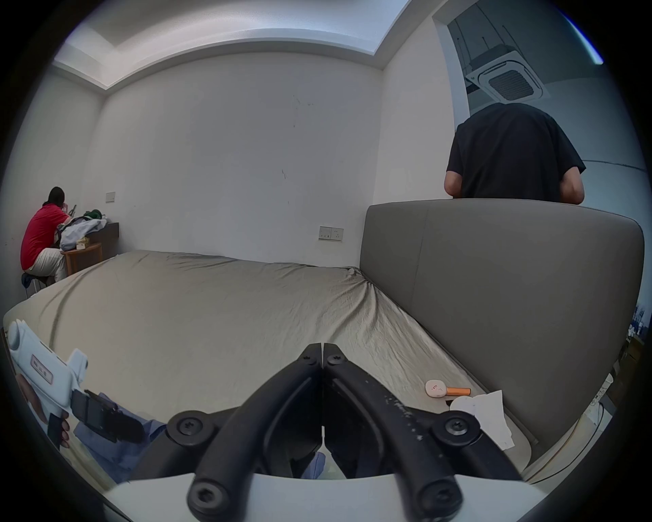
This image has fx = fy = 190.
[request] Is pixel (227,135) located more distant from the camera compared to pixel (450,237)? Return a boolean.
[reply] true
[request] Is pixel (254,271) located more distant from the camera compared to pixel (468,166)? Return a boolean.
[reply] true
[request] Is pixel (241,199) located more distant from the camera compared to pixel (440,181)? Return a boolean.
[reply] true
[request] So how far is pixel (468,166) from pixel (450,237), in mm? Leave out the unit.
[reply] 249
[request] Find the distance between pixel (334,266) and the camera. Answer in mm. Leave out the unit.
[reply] 1489
